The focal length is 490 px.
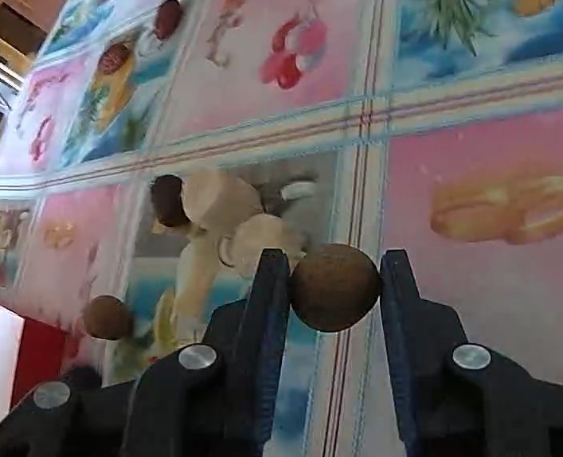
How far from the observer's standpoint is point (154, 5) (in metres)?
0.362

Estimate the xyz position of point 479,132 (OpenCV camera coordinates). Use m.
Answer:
(0.067, -0.031, 0.155)

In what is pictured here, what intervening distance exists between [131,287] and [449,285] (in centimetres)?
16.5

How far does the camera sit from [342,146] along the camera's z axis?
19.0 cm

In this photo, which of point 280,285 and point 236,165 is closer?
point 280,285

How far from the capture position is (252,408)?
0.254 ft

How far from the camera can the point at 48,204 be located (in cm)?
35.0

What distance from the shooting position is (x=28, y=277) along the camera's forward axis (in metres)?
0.335

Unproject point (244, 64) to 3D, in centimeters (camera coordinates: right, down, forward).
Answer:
(-2.1, -8.7, 25.1)

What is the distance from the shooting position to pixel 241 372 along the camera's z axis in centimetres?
8.3

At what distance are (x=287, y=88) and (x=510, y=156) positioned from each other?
0.114 m

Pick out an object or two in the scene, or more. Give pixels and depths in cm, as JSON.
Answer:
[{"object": "round brown fruit", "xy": [336, 297], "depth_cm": 11.4}]

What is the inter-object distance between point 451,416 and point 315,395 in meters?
0.097

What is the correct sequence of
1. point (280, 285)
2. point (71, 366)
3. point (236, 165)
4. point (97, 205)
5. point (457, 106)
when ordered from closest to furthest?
point (280, 285) < point (457, 106) < point (236, 165) < point (71, 366) < point (97, 205)

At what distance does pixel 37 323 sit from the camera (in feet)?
0.862

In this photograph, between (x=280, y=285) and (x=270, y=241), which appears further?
(x=270, y=241)

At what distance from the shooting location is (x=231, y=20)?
27.7 cm

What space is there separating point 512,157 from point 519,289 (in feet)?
0.143
